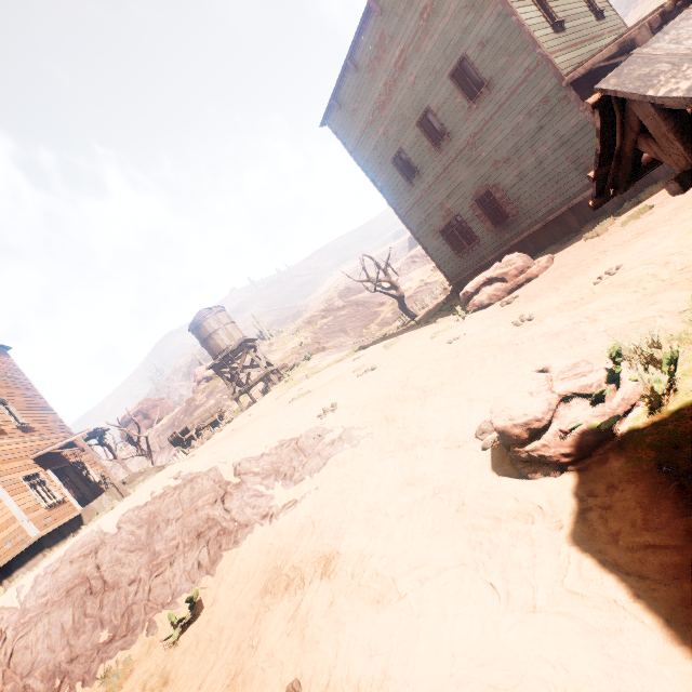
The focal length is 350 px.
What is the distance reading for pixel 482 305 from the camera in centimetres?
1153

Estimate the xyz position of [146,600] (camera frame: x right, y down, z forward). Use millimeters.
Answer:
(-3912, 4993, 6785)

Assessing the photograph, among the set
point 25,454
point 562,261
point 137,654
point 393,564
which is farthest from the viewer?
point 25,454

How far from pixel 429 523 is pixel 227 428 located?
16.9m

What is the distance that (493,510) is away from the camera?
10.9 ft

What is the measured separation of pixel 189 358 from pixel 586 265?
72.8 meters

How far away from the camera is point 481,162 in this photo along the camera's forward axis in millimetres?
13094

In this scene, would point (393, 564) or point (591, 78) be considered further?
point (591, 78)

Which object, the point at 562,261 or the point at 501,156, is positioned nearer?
the point at 562,261

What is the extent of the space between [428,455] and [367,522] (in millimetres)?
1305

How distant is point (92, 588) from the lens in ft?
24.1

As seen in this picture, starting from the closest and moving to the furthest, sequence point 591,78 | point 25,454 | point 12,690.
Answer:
point 12,690, point 591,78, point 25,454

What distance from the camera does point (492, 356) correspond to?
22.9ft

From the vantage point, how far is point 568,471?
309 centimetres

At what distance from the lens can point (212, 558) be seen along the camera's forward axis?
693 cm

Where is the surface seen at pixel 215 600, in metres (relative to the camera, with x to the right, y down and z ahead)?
(-2.24, 4.37, 5.94)

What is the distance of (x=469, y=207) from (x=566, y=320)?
9.73 meters

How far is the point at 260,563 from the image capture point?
5.97 metres

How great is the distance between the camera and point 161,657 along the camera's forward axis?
546cm

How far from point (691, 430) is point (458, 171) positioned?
1374cm

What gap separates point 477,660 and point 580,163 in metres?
13.5

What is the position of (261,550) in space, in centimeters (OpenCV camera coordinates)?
(-158, 381, 644)

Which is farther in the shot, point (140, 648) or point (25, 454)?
point (25, 454)
